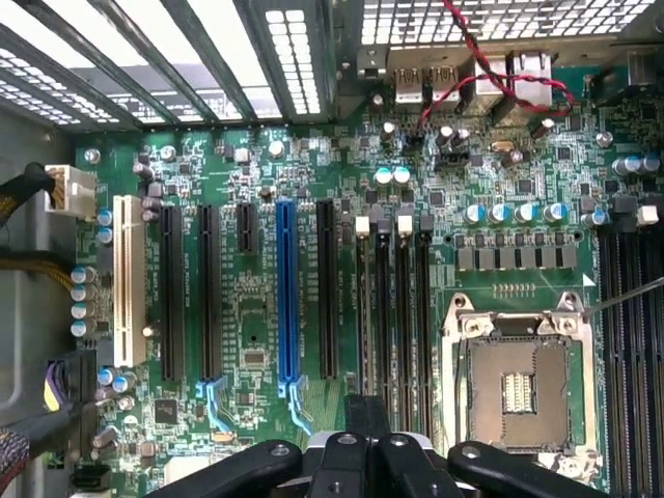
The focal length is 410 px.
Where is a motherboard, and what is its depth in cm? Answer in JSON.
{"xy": [273, 272], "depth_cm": 21.6}
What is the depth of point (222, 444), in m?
0.213
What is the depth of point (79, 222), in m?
0.219
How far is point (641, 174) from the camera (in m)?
0.210
